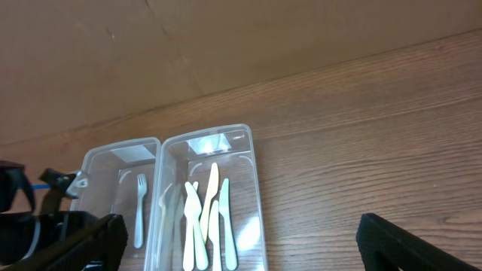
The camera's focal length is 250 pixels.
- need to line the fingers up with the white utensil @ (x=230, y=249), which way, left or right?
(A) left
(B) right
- A
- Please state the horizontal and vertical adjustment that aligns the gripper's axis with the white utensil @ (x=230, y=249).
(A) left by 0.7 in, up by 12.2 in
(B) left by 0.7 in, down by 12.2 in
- B
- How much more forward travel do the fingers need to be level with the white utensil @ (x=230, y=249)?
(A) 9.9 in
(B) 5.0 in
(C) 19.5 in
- A
